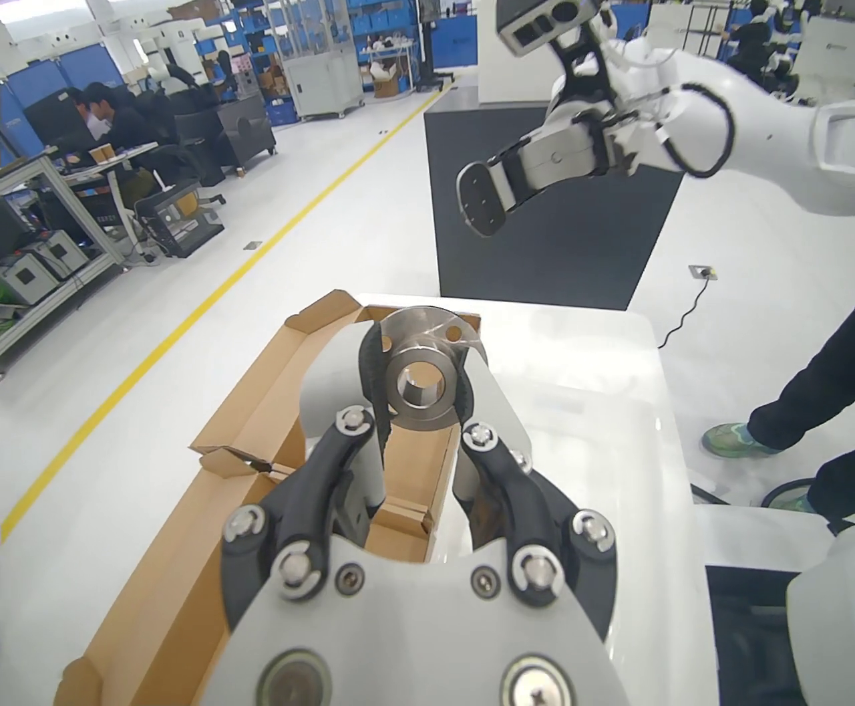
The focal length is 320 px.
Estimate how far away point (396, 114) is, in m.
4.91
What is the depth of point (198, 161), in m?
2.80
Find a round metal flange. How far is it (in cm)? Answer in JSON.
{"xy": [435, 337], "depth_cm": 13.2}
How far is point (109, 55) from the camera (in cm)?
366.5
